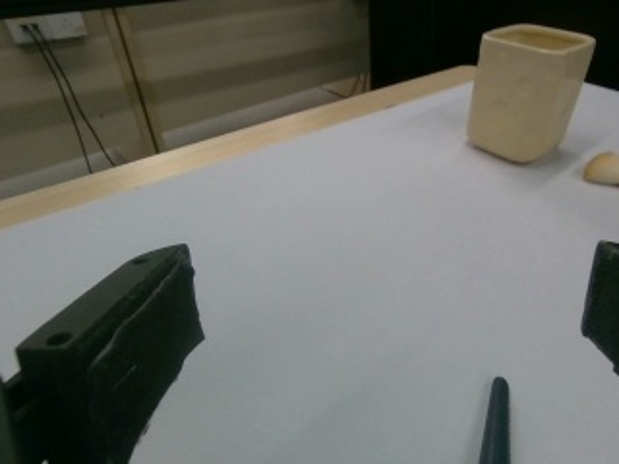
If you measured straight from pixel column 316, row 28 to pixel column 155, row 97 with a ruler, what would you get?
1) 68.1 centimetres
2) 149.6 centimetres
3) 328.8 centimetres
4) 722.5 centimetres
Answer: 1) 68.1 centimetres
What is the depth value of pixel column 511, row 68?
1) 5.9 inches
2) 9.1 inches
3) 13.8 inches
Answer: 3) 13.8 inches
